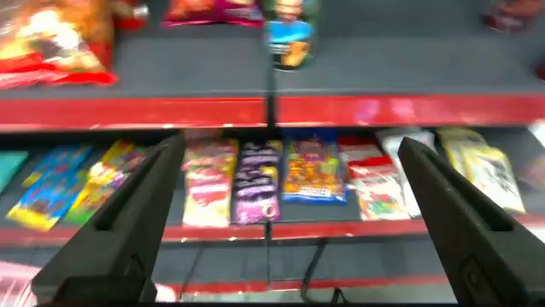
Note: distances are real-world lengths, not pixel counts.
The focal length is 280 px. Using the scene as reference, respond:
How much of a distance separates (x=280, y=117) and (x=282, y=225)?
38.0 centimetres

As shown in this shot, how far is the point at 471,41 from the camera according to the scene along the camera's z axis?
1.490ft

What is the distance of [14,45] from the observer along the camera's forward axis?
35.6 cm

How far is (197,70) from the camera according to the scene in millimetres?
385

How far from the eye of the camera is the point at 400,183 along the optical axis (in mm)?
730

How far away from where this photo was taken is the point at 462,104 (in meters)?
0.369

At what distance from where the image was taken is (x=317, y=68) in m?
0.394

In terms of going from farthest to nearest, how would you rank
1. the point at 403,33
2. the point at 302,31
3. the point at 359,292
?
the point at 359,292
the point at 403,33
the point at 302,31

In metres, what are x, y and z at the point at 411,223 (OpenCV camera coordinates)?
(0.344, 0.164, 0.695)

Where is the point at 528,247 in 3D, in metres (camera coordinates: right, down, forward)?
(0.066, 0.023, 0.072)

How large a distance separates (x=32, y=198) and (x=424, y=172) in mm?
931

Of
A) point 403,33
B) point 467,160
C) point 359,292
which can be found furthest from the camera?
point 359,292

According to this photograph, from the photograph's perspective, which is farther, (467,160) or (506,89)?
(467,160)

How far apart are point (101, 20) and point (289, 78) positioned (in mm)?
269

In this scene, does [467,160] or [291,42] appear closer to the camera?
[291,42]

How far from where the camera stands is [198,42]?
43.5 centimetres

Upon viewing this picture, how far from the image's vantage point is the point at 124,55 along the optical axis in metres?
0.408

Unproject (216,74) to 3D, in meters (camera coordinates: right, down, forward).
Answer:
(-0.076, -0.112, 0.380)

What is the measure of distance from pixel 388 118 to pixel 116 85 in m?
0.359

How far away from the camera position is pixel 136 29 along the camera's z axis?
45.8 centimetres

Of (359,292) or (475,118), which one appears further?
(359,292)

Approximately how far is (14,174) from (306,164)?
857mm

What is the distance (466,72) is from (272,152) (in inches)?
18.86
